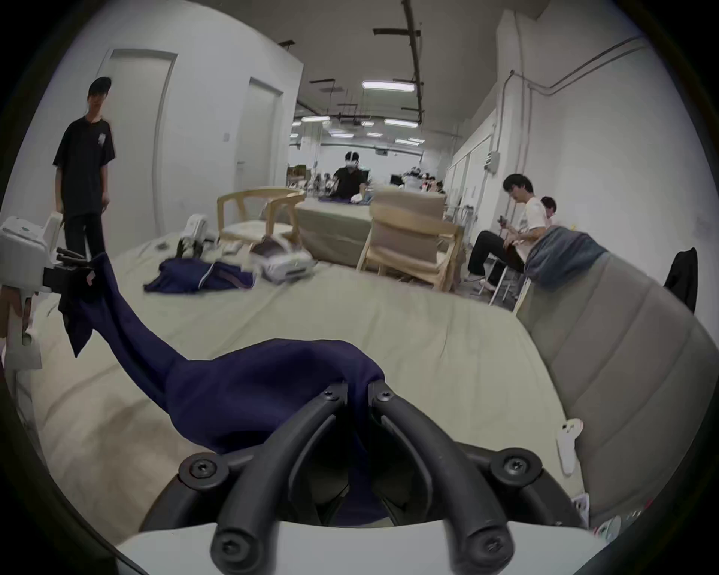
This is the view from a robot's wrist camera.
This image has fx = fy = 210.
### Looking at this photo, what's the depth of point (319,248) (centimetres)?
Maybe 200.0 centimetres.

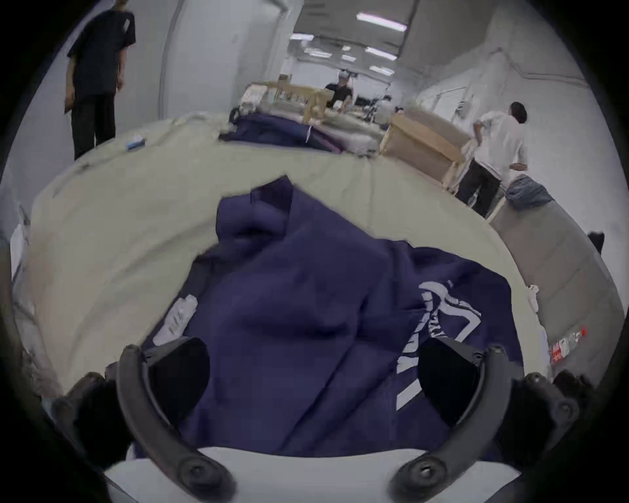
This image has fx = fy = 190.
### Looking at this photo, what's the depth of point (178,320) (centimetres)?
Maybe 13.4 centimetres.

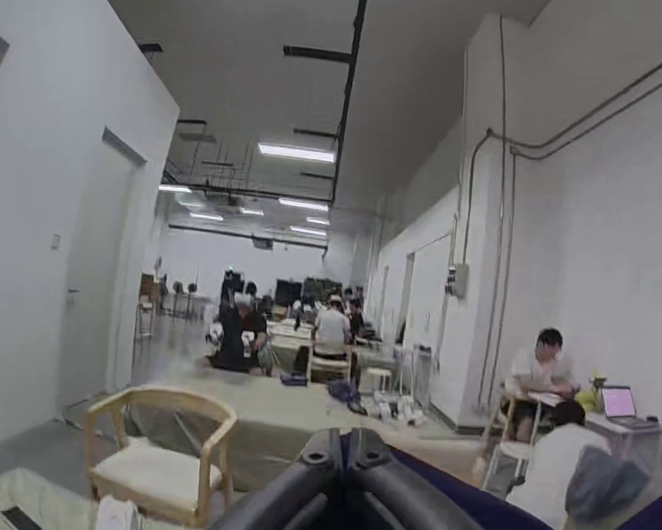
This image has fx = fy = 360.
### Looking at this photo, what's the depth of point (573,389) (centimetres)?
Maybe 242.2 centimetres.

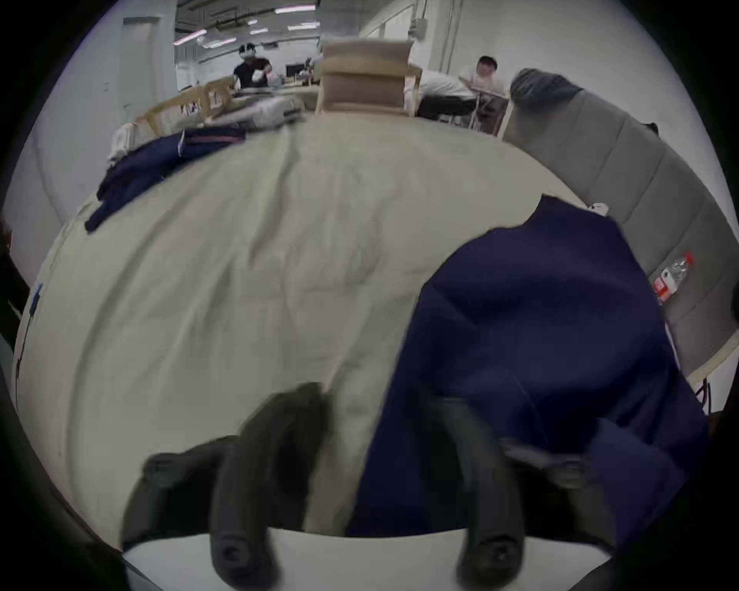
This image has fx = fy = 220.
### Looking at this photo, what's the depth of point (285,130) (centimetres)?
Maybe 31.0 centimetres.

